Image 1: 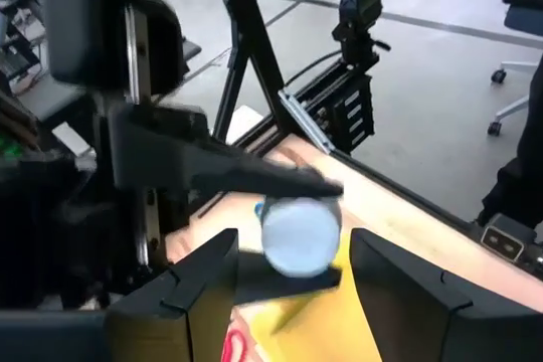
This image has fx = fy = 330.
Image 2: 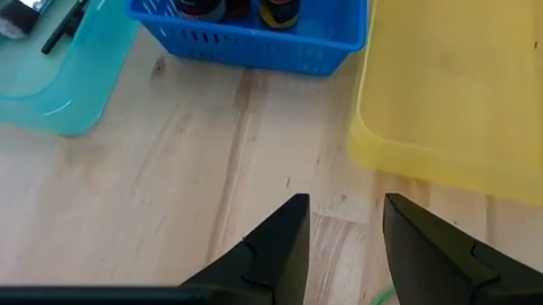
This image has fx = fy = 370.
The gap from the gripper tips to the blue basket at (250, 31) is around 159 millimetres.
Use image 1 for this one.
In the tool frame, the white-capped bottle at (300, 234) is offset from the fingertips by 1 millimetre right, 1 millimetre up and 3 millimetres forward.
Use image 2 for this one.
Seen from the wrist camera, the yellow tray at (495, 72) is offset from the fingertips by 145 millimetres right.
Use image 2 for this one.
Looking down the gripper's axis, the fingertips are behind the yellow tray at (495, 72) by 225 millimetres.
